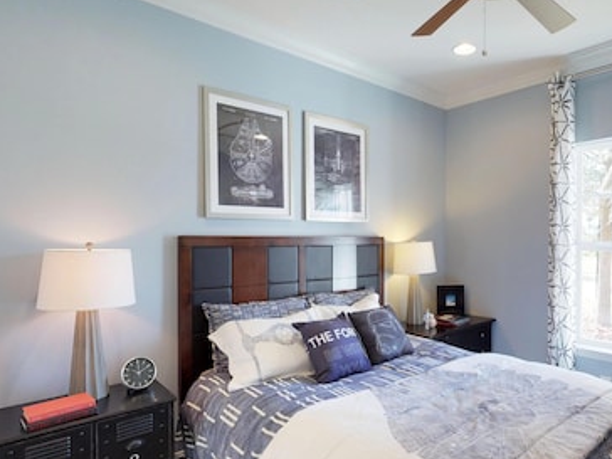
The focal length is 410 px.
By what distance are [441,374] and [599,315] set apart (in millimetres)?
1840

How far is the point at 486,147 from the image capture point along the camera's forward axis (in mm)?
3658

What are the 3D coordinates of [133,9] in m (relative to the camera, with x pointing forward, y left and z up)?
(2.61, 0.90, 1.21)

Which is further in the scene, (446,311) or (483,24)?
(446,311)

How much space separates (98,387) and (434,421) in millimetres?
1591

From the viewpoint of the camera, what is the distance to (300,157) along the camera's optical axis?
3136mm

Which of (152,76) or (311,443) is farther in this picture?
(152,76)

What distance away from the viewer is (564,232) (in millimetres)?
2920

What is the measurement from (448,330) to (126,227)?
2.37m

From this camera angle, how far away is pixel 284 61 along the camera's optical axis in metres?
3.09

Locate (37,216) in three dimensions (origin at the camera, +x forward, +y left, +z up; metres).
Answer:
(2.35, 1.25, 0.06)

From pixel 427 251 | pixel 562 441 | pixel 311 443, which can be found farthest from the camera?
pixel 427 251

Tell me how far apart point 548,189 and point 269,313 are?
7.79 feet

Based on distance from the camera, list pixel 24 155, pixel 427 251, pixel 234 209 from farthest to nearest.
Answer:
1. pixel 427 251
2. pixel 234 209
3. pixel 24 155

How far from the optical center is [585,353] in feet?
9.43

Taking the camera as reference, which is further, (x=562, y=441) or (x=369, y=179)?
(x=369, y=179)

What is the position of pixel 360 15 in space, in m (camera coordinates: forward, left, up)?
(2.68, -0.37, 1.36)

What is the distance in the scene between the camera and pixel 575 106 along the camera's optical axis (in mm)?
2985

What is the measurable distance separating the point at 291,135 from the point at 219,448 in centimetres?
202

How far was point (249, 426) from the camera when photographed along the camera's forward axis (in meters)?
1.90

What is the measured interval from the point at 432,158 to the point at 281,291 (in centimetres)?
207

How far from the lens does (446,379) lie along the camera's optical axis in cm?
202

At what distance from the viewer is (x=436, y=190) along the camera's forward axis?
399 centimetres
